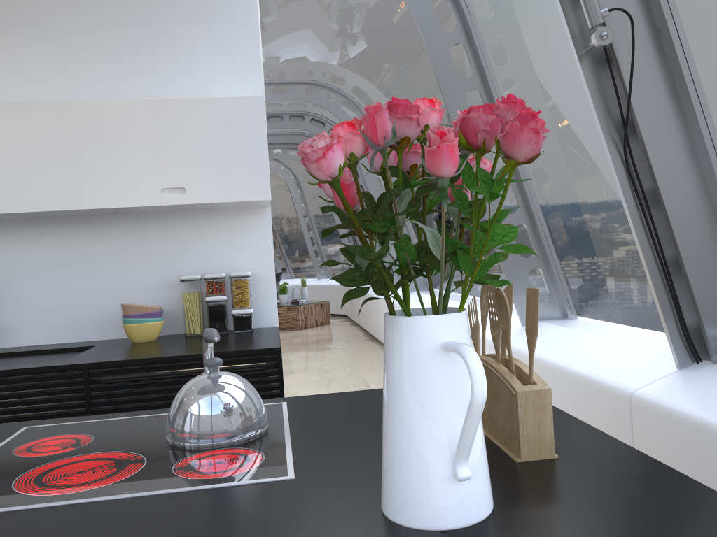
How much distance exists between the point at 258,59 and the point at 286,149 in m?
8.10

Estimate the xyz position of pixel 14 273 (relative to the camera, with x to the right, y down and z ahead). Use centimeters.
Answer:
(-179, 2, 323)

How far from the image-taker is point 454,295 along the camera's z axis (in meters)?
6.37

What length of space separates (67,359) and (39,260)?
0.74m

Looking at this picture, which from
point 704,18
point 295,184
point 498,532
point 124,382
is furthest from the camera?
point 295,184

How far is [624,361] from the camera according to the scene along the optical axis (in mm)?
2710

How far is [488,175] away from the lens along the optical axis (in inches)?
32.3

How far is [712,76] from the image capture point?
2.14m

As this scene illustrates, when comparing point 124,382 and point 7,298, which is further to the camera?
point 7,298

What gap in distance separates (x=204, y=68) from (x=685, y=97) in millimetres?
2341

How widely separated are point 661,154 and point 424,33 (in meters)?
1.96

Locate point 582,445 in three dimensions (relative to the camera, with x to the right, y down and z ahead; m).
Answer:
(0.41, 0.32, 1.13)

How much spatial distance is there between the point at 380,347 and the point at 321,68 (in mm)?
3493

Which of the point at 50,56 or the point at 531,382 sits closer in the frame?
the point at 531,382

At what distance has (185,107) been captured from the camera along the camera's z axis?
3007 mm

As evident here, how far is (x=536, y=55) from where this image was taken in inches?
126

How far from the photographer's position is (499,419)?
3.83 ft

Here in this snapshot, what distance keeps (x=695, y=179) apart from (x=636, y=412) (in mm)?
900

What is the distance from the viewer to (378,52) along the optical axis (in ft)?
18.2

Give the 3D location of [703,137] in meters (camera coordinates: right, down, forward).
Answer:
(1.25, -0.47, 2.25)

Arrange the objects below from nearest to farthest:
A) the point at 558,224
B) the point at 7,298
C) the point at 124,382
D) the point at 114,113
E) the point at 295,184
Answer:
the point at 124,382, the point at 114,113, the point at 7,298, the point at 558,224, the point at 295,184

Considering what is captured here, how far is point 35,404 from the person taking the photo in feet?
8.19
